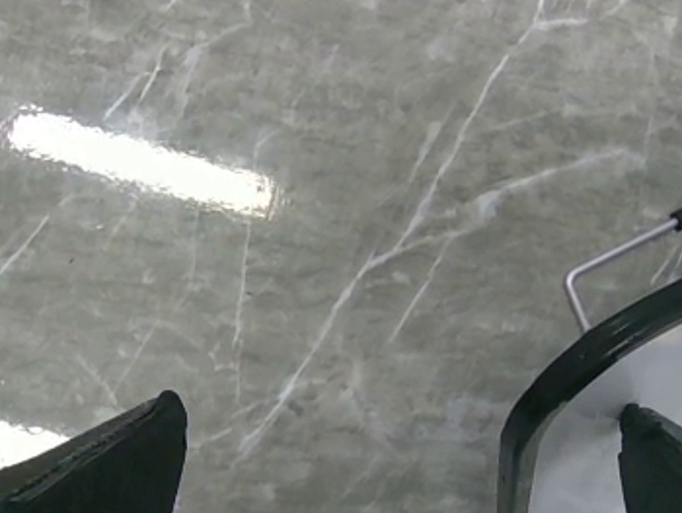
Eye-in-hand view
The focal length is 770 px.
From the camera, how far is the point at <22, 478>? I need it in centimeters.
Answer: 10.5
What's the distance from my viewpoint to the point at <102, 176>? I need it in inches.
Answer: 13.9
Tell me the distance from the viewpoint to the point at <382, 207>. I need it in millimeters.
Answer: 369
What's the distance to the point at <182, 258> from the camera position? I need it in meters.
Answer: 0.355
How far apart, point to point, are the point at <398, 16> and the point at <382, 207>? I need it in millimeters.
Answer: 91
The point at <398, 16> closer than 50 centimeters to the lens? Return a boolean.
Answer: True
